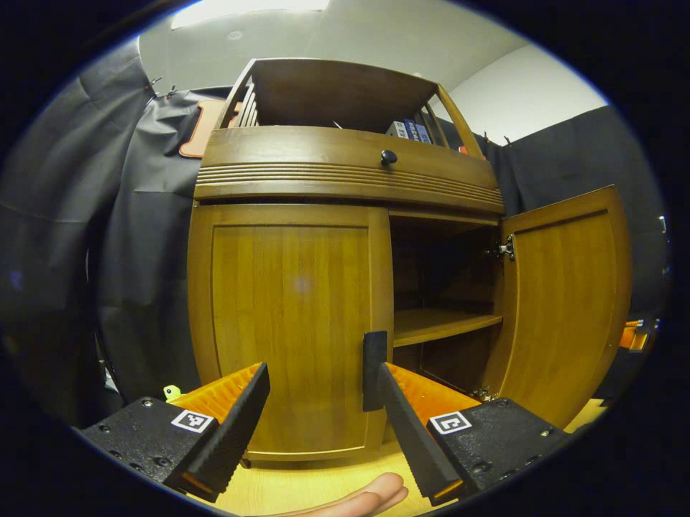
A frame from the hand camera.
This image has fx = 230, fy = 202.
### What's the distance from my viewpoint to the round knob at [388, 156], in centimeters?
14.4 cm.

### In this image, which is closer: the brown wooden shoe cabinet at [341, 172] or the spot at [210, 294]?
the spot at [210, 294]

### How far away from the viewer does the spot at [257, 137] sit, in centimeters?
It's roughly 13.2 cm from the lens.

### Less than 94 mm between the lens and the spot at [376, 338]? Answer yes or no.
no

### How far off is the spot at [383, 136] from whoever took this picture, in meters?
I'd say 0.162 m.

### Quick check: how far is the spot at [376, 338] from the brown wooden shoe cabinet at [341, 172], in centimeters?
11.8 cm

